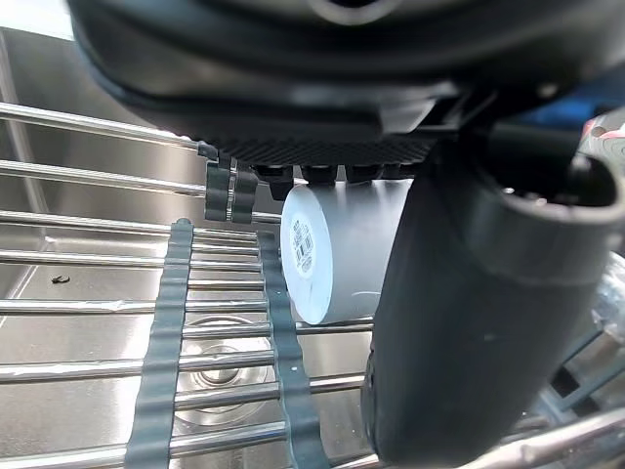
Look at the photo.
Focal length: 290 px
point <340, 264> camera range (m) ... 0.11
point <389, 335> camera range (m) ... 0.07
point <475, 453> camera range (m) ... 0.07
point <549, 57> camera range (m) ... 0.04
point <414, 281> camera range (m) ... 0.06
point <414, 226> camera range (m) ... 0.06
